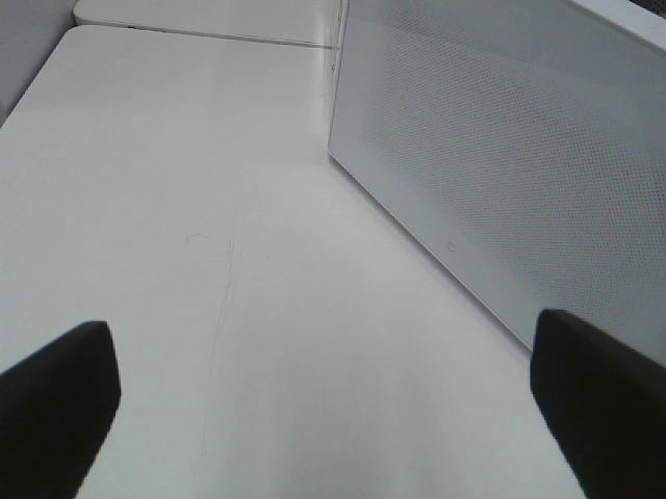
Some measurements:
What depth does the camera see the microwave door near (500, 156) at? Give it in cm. That's 36.4 centimetres.
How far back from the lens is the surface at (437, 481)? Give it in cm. I'd estimate 34.7 centimetres.
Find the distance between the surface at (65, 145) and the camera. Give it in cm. It's about 52.6 centimetres away.
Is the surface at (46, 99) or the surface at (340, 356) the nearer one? The surface at (340, 356), I think.
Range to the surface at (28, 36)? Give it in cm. About 58.4 centimetres from the camera.
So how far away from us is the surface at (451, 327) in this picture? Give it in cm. The surface at (451, 327) sits about 42.9 centimetres away.
